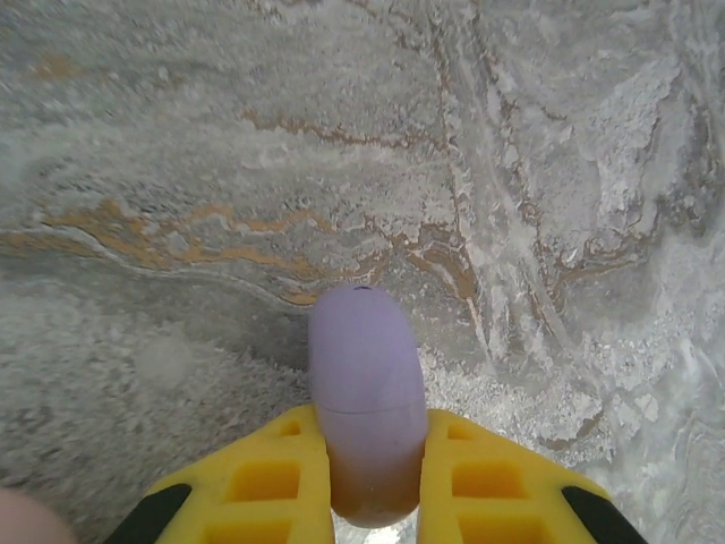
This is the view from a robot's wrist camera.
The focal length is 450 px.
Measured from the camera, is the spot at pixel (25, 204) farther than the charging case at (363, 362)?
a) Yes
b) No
a)
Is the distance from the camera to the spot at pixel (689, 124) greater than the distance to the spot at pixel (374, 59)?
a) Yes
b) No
a)
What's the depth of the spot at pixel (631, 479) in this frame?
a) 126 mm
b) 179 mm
b)
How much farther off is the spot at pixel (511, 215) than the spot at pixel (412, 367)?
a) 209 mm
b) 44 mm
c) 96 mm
c)
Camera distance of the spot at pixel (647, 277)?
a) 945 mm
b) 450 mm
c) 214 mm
c)
